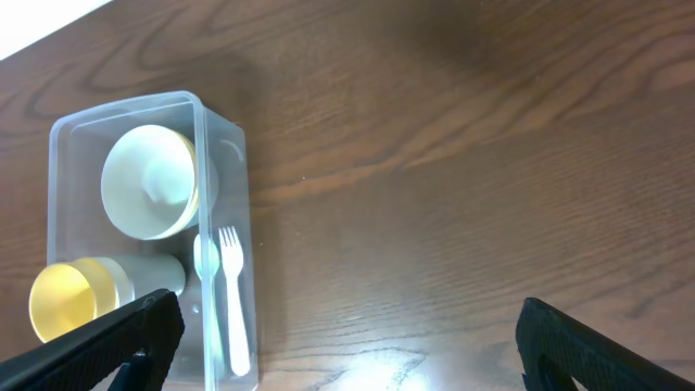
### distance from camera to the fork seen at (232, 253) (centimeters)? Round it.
36

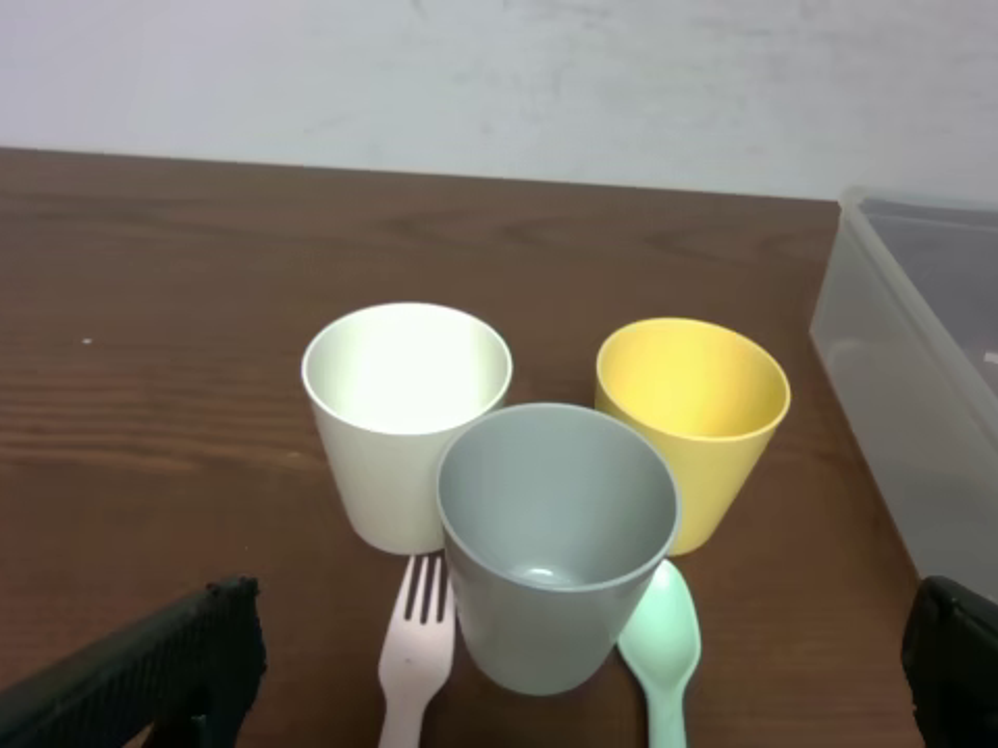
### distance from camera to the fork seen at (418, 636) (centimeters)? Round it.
25

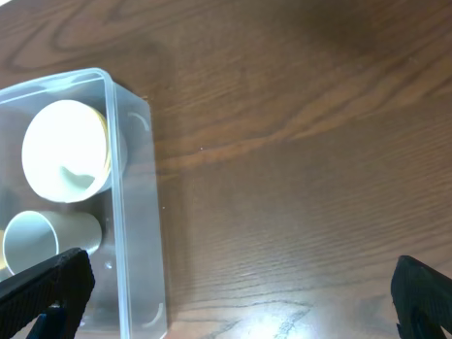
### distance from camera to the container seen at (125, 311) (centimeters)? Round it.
29

